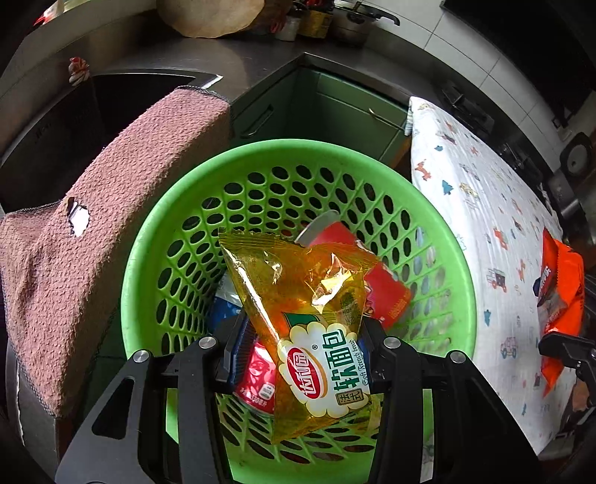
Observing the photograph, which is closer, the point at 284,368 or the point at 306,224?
the point at 284,368

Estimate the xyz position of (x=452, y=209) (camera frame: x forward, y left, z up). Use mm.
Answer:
(256, -203, 41)

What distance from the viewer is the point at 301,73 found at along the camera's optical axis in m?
0.496

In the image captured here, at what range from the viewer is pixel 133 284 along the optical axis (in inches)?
4.13

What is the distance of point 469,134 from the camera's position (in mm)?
434

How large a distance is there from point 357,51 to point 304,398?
92.3 cm

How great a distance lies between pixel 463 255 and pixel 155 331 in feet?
0.841

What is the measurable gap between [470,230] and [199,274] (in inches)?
12.37

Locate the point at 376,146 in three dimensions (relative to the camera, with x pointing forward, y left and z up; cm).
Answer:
(62.7, -22.8, 28.3)

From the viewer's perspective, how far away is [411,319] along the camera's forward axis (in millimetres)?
218

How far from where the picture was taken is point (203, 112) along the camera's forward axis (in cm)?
22.6

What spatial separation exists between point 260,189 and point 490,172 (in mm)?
480

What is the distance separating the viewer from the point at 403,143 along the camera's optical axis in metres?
0.585

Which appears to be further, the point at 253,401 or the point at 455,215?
the point at 455,215

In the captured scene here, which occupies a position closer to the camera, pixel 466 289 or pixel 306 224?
pixel 466 289

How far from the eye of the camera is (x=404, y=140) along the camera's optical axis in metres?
0.577

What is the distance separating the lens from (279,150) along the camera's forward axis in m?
0.186
